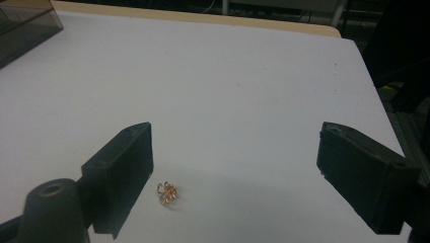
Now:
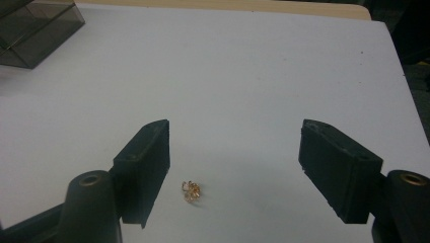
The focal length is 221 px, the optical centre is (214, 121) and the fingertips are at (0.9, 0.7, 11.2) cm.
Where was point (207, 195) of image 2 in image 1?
[186, 198]
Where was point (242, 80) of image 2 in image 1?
[224, 87]
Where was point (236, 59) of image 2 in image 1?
[218, 67]
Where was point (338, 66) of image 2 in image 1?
[315, 76]
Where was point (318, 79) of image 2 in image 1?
[298, 87]
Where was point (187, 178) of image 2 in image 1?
[163, 180]
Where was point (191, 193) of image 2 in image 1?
[167, 196]
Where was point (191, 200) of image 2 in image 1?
[166, 203]
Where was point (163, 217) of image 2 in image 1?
[135, 222]
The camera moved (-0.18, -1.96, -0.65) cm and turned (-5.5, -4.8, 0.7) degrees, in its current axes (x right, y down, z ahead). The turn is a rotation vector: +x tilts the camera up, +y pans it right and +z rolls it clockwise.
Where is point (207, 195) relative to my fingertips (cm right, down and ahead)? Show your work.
Same point in image 1: (186, 198)
Lens distortion: small
Without the rotation = (186, 198) rotated by (5.5, 4.8, -0.7) degrees = (206, 175)
Parallax in y = 175 - 195 = -20 px
Pixels from centre = 175 - 121 = 54 px
Depth = (focal length * move down - pixels from centre * move ahead) / parallax = (221 * (-1.96) - 54 * (-0.65)) / (-20) = (-433.16 - (-35.1)) / (-20) = -398.06 / (-20) = 19.9 cm
Right of the camera ~ -0.7 cm
Down from the camera ~ 6.8 cm
From the fingertips = (right, down, depth) - fingertips = (-0.7, 6.8, 19.9) - (0.9, 0.7, 11.2) = (-1.6, 6.1, 8.7) cm
Between the fingers? no
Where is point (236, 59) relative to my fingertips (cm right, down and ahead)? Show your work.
Same point in image 1: (218, 67)
Lens distortion: small
Without the rotation = (218, 67) rotated by (5.5, 4.8, -0.7) degrees = (236, 43)
Parallax in y = 43 - 59 = -16 px
Pixels from centre = 43 - 121 = -78 px
Depth = (focal length * move down - pixels from centre * move ahead) / parallax = (221 * (-1.96) - (-78) * (-0.65)) / (-16) = (-433.16 - 50.7) / (-16) = -483.86 / (-16) = 30.2 cm
Right of the camera = (x - centre x) * depth / focal length = (236 - 214) * 30.2 / 221 = 3.0 cm
Down from the camera = (y - centre y) * depth / focal length = (59 - 121) * 30.2 / 221 = -8.5 cm
From the fingertips = (right, down, depth) - fingertips = (3.0, -8.5, 30.2) - (0.9, 0.7, 11.2) = (2.1, -9.2, 19.0) cm
Between the fingers? no
